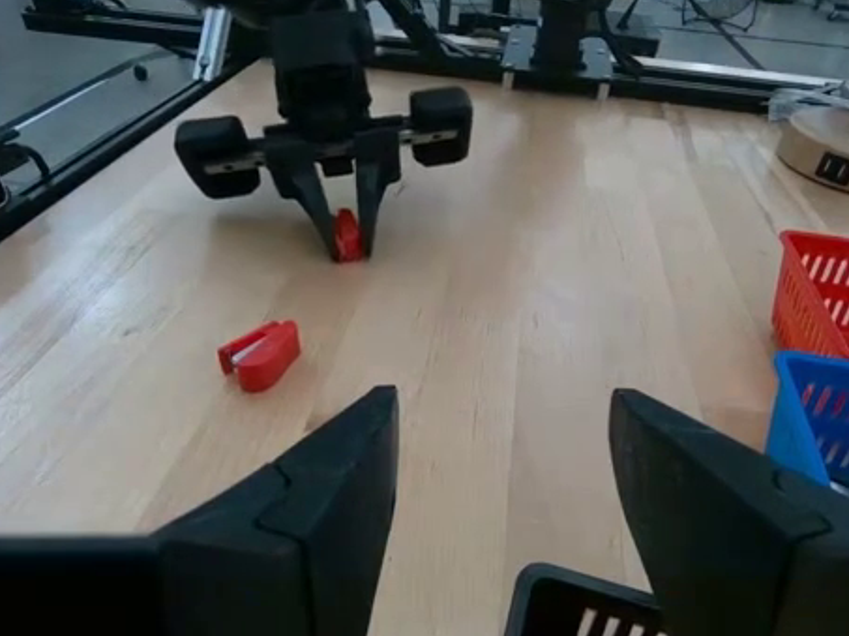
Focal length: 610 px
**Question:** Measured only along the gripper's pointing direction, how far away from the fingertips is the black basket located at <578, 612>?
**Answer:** 3.4 cm.

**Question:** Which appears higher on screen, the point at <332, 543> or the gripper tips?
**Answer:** The gripper tips.

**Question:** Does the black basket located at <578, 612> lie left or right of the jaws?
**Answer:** Right.

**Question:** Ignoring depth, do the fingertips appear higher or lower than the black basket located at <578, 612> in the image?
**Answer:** Higher.

